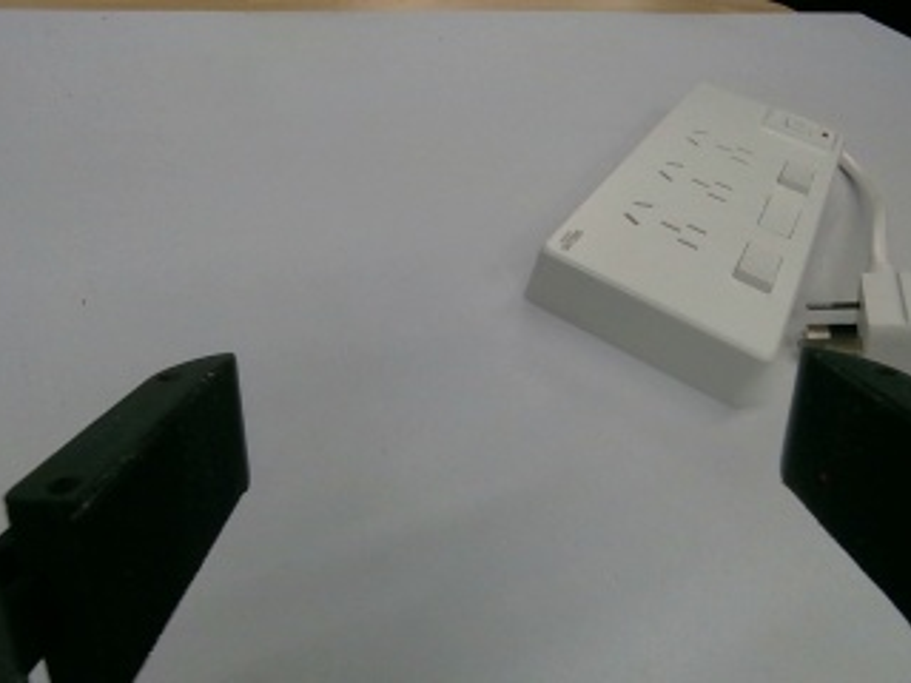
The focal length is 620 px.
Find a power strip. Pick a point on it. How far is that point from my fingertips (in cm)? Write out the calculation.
Where the fingertips would meet: pixel (502, 382), depth ≈ 11.4 cm
Power strip: pixel (670, 268), depth ≈ 22.1 cm
Ahead = object depth - fingertip depth = 22.1 - 11.4 = 10.7 cm
Right of the fingertips ≈ 6.9 cm
Down from the fingertips ≈ -3.4 cm
Total distance = √(ahead² + right² + down²) = √(10.7² + 6.9² + (-3.4)²) = 13.2 cm
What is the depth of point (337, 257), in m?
0.237
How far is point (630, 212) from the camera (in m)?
0.244
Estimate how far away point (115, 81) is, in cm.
30.3
